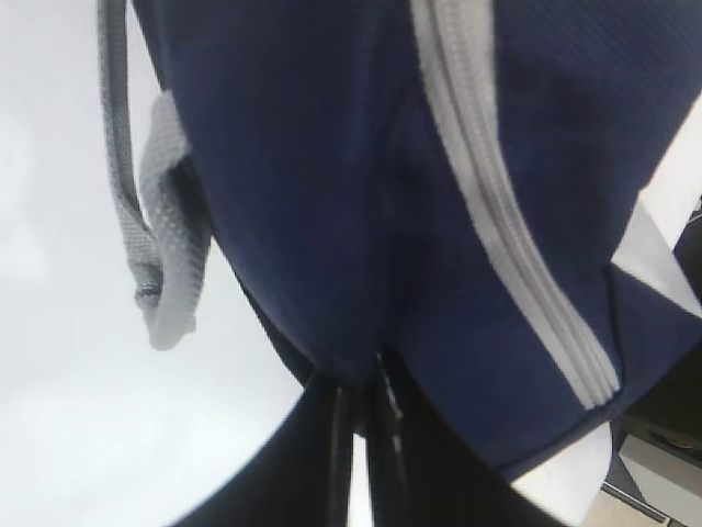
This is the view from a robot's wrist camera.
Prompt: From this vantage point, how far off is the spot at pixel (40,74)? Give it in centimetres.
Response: 40.4 cm

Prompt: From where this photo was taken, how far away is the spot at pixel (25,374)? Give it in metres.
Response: 0.398 m

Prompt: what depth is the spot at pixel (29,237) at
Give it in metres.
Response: 0.403 m

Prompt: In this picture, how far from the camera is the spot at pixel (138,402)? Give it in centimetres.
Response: 38.4 cm

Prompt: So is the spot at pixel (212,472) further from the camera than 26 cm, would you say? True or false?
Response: True

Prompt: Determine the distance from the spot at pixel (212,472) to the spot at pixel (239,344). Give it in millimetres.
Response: 90 mm

